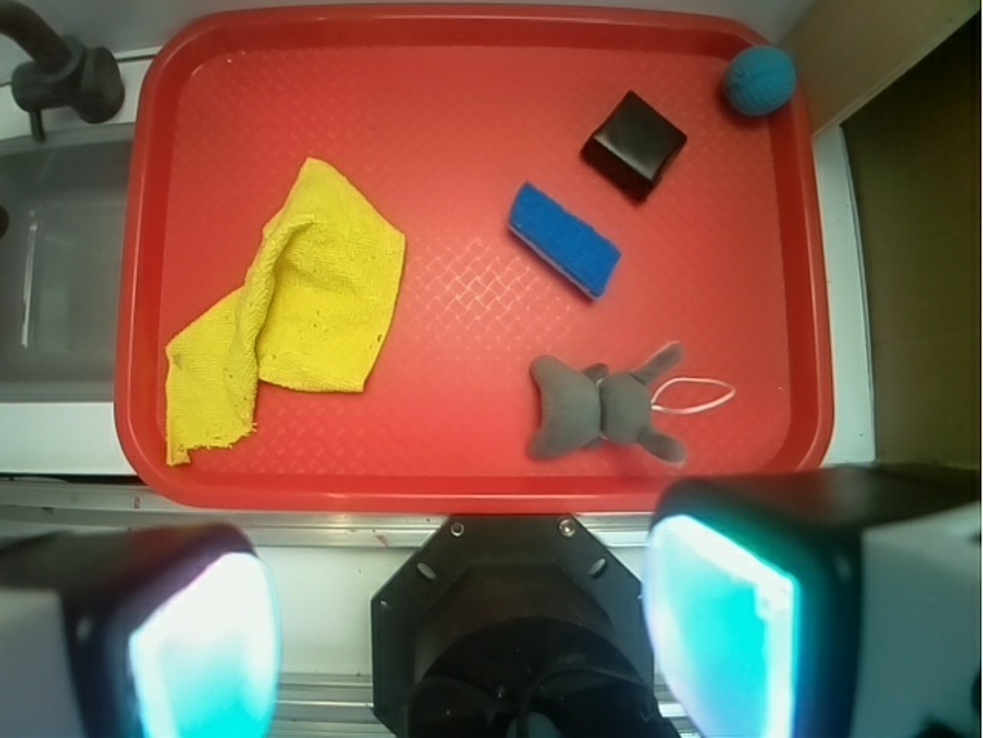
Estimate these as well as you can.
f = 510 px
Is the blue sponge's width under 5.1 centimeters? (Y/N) Y.
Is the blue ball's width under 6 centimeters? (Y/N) Y.
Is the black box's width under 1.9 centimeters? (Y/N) N.
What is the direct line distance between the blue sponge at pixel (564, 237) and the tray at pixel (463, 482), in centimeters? 14.8 centimeters.
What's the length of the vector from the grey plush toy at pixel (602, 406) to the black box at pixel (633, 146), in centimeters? 15.1 centimeters.
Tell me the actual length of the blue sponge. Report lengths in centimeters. 6.9 centimeters.
